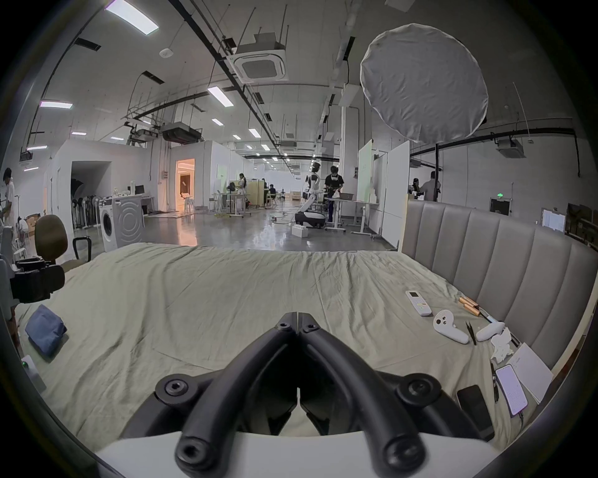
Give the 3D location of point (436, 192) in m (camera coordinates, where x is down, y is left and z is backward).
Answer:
(-0.372, -1.081, -1.089)

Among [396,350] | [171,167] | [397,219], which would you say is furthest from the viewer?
[171,167]

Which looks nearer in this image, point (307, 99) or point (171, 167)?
point (307, 99)

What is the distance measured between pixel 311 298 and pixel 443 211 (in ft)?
2.36

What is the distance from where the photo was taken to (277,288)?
0.60m

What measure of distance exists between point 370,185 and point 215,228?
3.61 metres

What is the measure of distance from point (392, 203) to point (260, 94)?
632.5 cm

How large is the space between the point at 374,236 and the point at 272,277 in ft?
10.64

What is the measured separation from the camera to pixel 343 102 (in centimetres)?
368.5

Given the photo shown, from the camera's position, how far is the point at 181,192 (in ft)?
20.88

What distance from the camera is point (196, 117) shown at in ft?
17.15

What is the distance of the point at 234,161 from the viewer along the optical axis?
22.625 ft

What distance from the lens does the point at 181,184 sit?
6.30m

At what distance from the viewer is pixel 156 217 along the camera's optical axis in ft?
16.18

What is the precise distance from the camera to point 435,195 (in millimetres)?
1096

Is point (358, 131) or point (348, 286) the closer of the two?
point (348, 286)

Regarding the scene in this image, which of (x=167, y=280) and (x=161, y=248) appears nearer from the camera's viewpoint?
(x=167, y=280)

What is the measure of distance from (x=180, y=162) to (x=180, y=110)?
2.23 metres

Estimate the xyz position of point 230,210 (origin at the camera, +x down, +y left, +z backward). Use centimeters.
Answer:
(-100.0, 237.5, -572.1)

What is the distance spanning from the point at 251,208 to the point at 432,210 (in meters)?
6.84

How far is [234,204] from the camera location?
570.0 cm

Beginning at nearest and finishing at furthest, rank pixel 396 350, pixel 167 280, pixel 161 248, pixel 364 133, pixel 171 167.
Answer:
1. pixel 396 350
2. pixel 167 280
3. pixel 161 248
4. pixel 364 133
5. pixel 171 167

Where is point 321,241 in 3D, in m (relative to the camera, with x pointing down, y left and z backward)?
(0.045, -0.392, -3.048)
